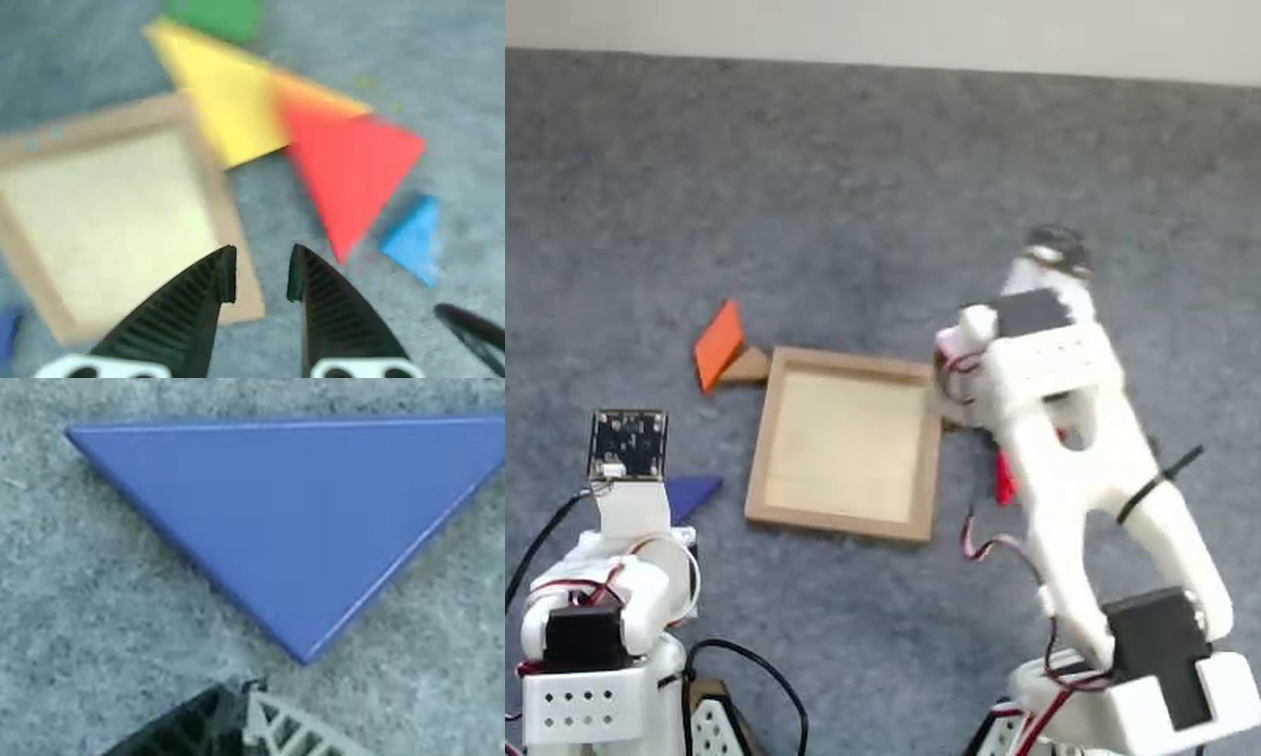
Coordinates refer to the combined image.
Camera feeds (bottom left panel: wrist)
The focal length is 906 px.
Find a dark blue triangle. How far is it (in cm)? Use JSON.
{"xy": [304, 507], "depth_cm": 11.6}
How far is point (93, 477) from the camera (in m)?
0.129
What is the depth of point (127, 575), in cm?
12.8
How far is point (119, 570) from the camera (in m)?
0.128
